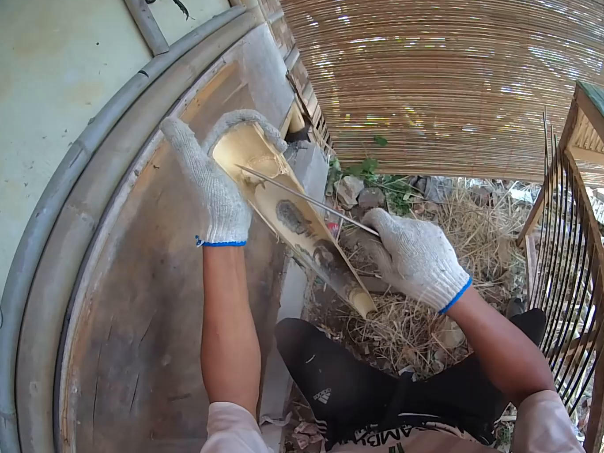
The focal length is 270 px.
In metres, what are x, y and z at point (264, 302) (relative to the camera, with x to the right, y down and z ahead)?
(-0.121, 0.233, 0.821)

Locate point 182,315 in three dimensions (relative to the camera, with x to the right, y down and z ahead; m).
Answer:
(-0.253, 0.180, 0.504)

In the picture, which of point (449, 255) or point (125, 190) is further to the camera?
point (125, 190)

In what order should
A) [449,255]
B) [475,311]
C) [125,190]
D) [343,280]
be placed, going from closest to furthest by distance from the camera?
[475,311], [449,255], [125,190], [343,280]

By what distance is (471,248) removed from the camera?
102.5cm

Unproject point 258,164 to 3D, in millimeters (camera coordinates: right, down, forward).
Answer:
(-52, -72, 308)

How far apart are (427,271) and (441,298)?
3.8 cm

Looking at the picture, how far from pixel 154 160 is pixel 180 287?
0.258 metres

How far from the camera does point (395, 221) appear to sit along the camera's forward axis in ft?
0.990

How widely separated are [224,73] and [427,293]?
736mm

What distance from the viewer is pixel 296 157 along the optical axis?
1.261 m

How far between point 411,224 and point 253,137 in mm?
202

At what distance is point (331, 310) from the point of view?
1.087m

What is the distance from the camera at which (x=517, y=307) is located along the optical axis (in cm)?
77.4

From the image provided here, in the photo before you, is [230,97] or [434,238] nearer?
[434,238]

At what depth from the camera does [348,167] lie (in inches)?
54.71

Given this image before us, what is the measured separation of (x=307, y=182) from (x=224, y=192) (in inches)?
35.83

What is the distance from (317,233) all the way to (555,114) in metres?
0.979

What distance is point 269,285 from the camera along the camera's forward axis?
859mm

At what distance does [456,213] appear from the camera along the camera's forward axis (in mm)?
1146

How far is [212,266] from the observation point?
28.2cm

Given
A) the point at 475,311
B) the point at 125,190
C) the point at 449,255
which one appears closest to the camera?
the point at 475,311

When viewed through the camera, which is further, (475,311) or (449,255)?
(449,255)
